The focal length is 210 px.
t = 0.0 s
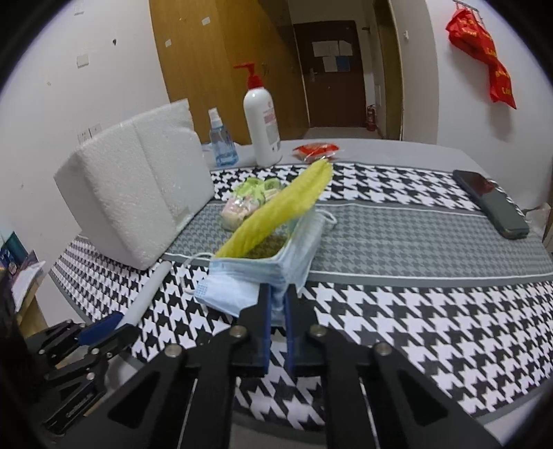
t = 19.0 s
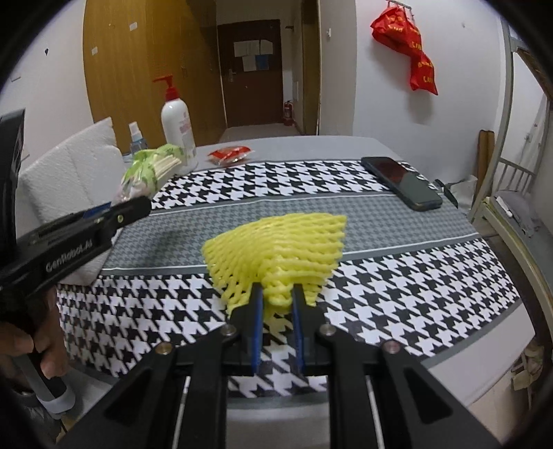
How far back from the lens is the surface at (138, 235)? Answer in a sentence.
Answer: The camera is 247 mm from the surface at (138, 235).
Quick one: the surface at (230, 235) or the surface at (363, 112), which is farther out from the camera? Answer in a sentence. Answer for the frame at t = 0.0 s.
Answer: The farther one is the surface at (363, 112).
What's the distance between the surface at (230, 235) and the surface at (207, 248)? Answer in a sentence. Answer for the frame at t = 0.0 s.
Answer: I get 30 mm.
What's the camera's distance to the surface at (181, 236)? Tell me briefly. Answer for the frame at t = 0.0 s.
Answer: Depth: 258 mm.
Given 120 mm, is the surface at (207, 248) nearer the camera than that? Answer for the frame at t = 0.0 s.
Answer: nope
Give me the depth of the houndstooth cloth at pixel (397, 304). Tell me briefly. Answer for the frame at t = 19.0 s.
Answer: Depth: 160 mm.
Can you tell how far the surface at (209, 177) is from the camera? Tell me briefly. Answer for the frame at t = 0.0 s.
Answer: Roughly 308 mm from the viewpoint.
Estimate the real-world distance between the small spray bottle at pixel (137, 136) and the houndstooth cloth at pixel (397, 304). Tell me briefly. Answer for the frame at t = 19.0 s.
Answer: About 503 mm apart.
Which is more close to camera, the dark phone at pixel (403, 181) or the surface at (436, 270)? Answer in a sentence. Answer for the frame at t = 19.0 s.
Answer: The nearer one is the surface at (436, 270).
